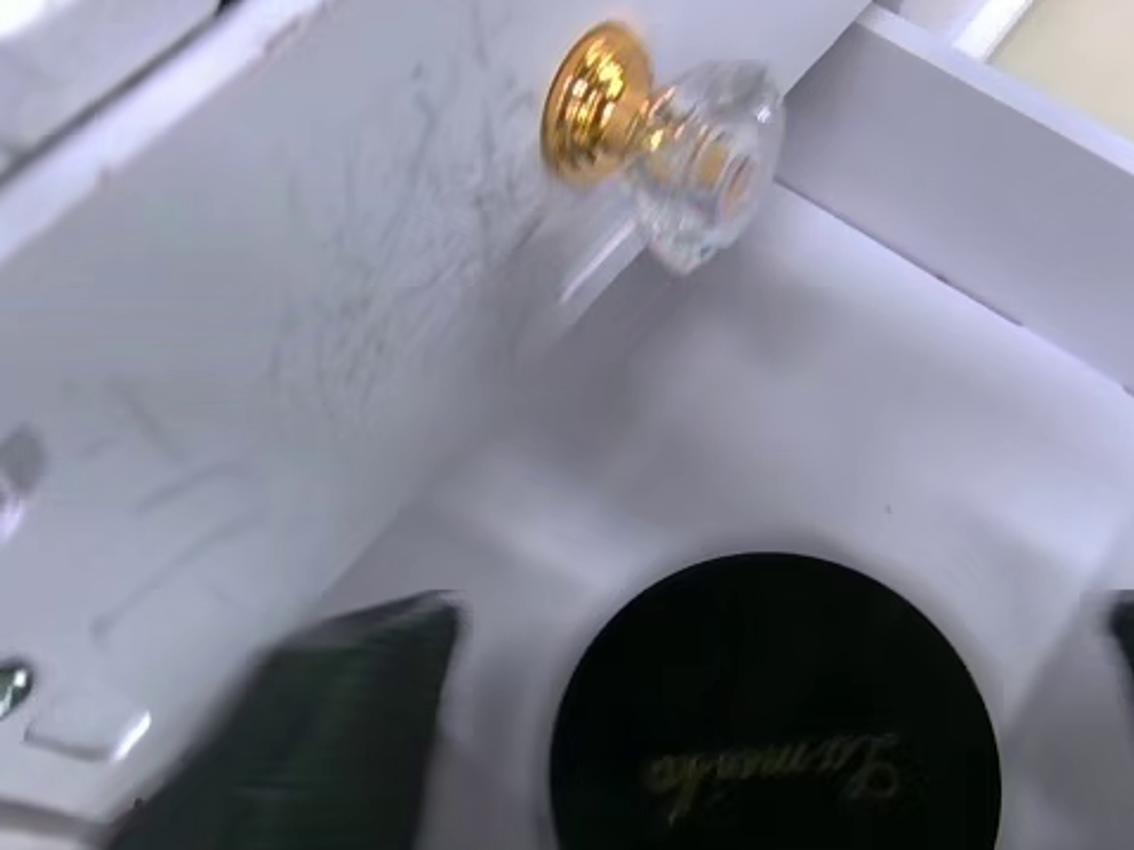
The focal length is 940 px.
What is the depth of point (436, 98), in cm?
7.1
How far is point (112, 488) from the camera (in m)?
0.065
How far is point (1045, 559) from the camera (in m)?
0.146
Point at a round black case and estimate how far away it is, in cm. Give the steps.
Position in the image: (775, 780)
Opposite edges: (552, 783), (997, 783)
Size in the image = 997 - 552 = 445 px
Actual size ≈ 5.1 cm
Distance = focal length × actual size / size in the image = 940 × 5.1 / 445 = 10.8 cm
